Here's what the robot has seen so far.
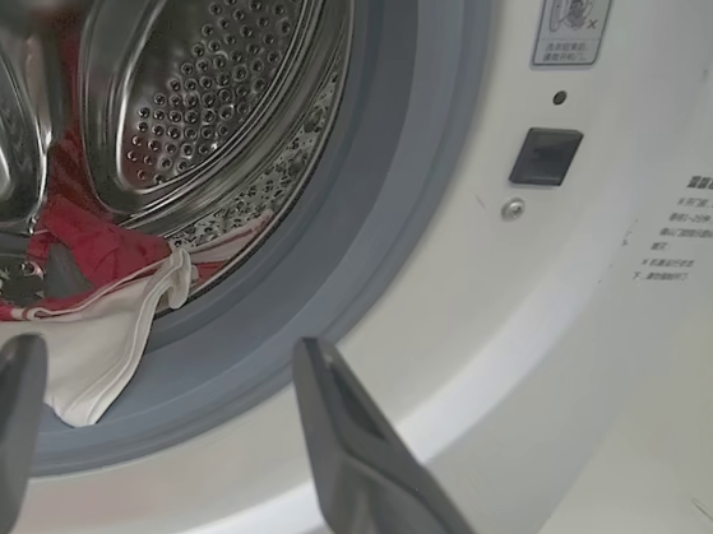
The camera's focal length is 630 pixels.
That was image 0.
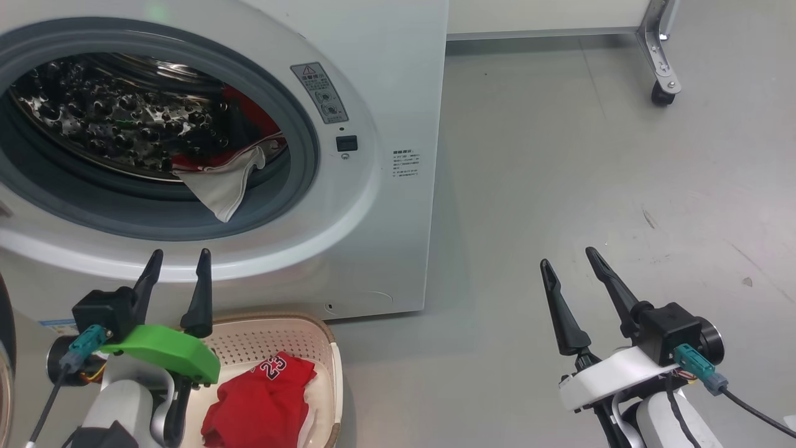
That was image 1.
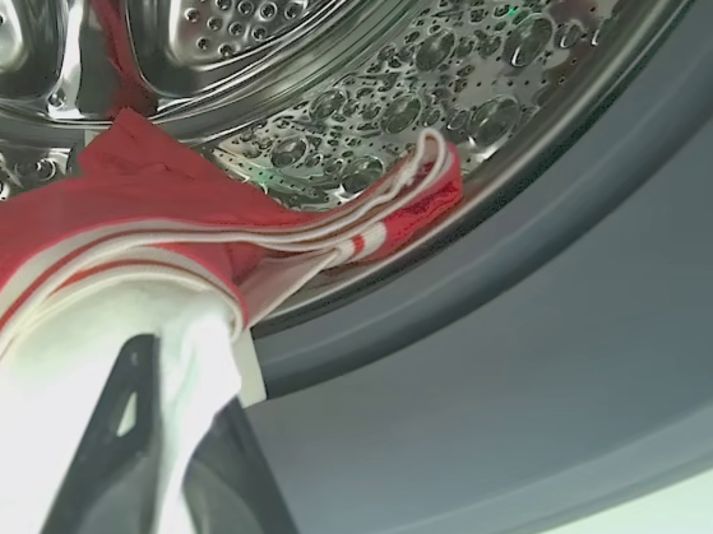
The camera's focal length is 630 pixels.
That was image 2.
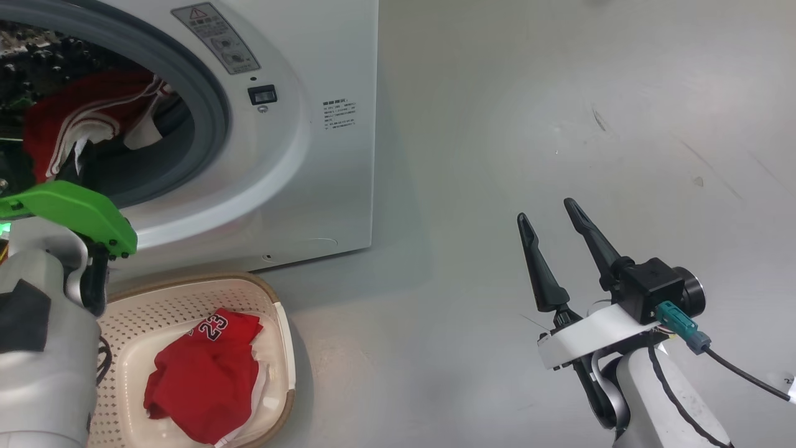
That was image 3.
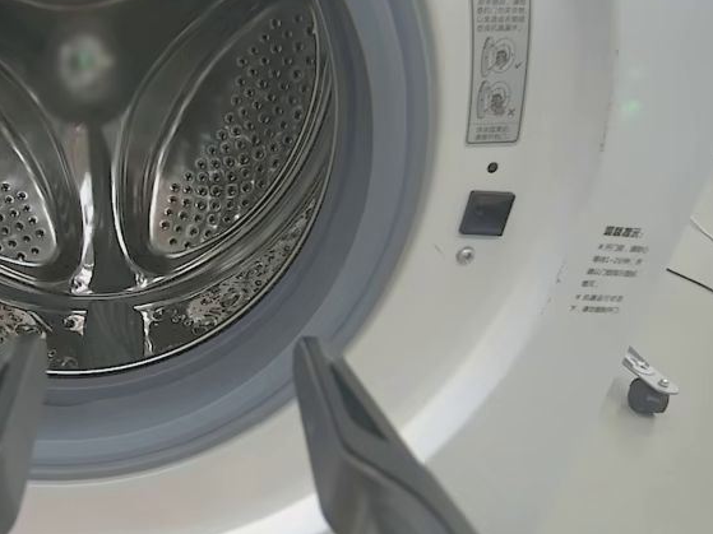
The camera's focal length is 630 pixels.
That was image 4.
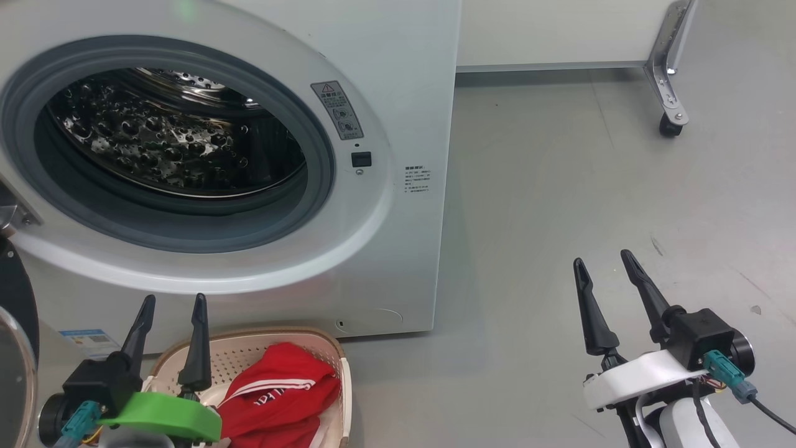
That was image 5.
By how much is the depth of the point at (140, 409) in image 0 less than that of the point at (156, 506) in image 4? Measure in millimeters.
65
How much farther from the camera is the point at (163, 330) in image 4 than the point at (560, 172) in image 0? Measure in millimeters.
70
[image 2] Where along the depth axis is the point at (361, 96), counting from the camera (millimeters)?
414
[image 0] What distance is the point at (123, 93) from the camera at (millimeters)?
530
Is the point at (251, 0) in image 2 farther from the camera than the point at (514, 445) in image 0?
Yes.
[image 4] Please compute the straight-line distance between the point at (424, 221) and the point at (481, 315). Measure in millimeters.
59
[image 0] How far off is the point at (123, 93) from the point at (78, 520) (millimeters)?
381
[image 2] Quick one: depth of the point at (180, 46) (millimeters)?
427
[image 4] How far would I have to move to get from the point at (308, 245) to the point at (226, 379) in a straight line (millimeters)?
87
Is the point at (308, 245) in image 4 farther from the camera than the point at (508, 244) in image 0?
Yes.
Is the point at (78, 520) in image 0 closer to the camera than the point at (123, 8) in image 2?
Yes.
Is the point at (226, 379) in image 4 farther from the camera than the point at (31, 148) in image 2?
No.
